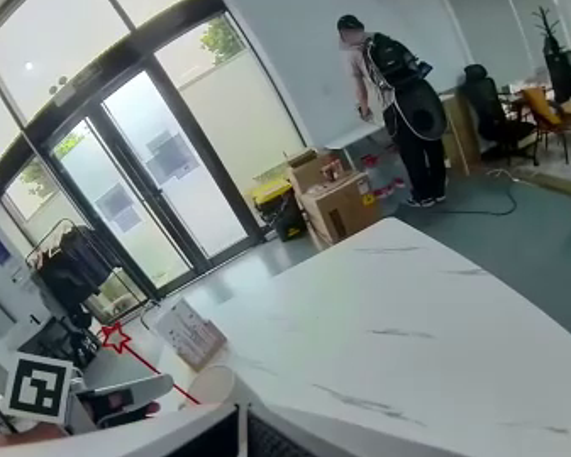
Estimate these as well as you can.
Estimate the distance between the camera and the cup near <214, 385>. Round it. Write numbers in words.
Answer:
Thirty centimetres
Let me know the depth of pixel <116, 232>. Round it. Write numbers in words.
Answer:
Two hundred sixty-seven centimetres
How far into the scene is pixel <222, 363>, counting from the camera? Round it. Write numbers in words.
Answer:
Forty-five centimetres
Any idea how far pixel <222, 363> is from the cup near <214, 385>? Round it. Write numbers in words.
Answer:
Sixteen centimetres
